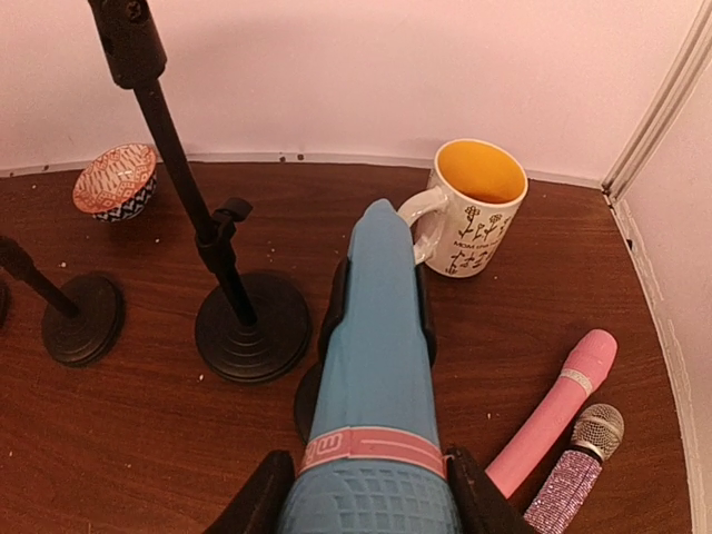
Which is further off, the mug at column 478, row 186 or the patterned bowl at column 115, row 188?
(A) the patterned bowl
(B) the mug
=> (A)
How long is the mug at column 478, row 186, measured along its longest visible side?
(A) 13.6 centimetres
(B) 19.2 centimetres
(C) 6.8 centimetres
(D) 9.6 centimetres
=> (A)
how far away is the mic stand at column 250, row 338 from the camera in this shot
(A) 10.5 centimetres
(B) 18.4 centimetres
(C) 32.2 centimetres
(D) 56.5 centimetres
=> (C)
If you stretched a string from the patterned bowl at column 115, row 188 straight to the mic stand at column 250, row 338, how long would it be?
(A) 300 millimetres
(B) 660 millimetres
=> (A)
